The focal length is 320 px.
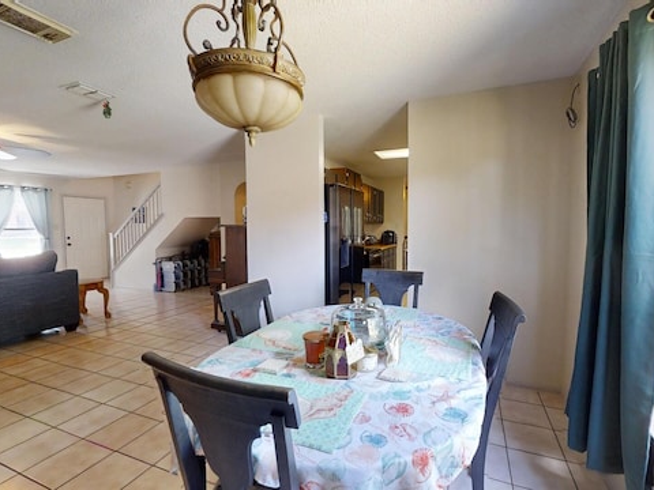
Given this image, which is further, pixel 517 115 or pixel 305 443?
pixel 517 115

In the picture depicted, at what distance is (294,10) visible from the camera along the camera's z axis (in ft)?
5.24

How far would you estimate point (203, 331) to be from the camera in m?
3.99

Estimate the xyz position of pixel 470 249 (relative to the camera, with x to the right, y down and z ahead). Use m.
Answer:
(1.19, 0.04, 2.58)

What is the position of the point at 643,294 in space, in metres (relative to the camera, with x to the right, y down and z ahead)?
(1.17, 0.18, 1.13)

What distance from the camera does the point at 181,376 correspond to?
29.6 inches

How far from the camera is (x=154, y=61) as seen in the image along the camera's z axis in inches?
85.2

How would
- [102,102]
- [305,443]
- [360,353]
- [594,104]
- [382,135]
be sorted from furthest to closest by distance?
[382,135]
[102,102]
[594,104]
[360,353]
[305,443]

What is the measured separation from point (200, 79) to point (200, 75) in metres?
0.01

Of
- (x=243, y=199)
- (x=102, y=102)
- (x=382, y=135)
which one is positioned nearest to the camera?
(x=102, y=102)

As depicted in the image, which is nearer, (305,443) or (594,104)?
(305,443)

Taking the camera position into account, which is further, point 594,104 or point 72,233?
point 72,233

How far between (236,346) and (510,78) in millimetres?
2538

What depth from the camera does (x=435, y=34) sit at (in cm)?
177

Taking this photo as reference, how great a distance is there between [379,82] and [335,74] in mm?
350

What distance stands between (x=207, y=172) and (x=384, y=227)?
12.3 feet

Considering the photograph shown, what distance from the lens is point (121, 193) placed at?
25.3ft

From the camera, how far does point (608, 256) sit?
4.44ft

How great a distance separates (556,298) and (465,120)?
61.1 inches

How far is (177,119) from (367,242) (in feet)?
12.0

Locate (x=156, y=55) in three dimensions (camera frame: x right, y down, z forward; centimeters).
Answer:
(-107, -120, 208)

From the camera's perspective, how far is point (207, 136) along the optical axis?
4.03 meters

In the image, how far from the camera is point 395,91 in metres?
2.55
